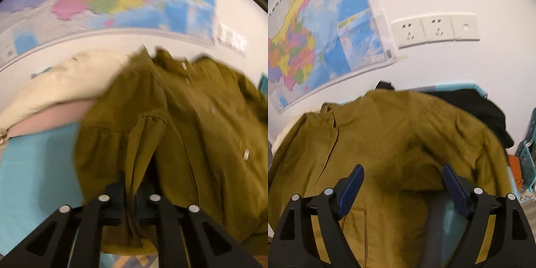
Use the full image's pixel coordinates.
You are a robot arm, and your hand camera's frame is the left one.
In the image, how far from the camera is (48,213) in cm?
12.2

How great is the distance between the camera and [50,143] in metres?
0.195

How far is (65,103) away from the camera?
0.204 meters

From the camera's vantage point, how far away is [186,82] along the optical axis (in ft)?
1.110

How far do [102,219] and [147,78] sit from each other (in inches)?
6.95

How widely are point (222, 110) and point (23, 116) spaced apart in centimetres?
45.9

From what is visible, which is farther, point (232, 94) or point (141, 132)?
point (232, 94)

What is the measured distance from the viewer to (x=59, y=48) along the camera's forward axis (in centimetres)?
32.6

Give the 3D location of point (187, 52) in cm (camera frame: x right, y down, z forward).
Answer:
(22.4, -34.2, 42.1)

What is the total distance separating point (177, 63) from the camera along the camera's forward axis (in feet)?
1.108

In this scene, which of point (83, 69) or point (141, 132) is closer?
point (141, 132)

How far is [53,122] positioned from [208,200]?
0.286 m

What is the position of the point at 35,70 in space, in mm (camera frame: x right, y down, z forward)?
(-386, -266, 352)

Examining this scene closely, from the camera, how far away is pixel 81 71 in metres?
0.204

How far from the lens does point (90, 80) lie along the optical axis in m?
0.202

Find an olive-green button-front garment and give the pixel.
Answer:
(200,123)

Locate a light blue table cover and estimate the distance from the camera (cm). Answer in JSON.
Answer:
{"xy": [31, 165], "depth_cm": 16.4}

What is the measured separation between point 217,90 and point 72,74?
1.344 ft

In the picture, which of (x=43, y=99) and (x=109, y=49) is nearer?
(x=43, y=99)

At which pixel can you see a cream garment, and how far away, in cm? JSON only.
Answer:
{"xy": [61, 91], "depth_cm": 19.0}
